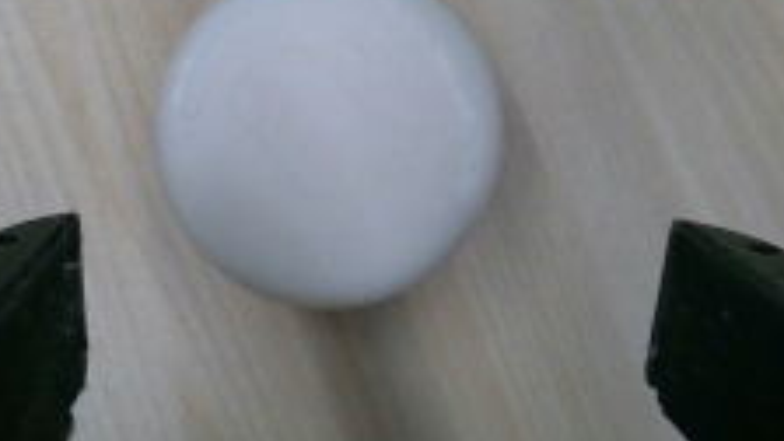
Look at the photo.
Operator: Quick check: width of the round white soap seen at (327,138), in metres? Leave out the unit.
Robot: 0.064
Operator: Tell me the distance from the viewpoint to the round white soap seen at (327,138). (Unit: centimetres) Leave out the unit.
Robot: 13.9
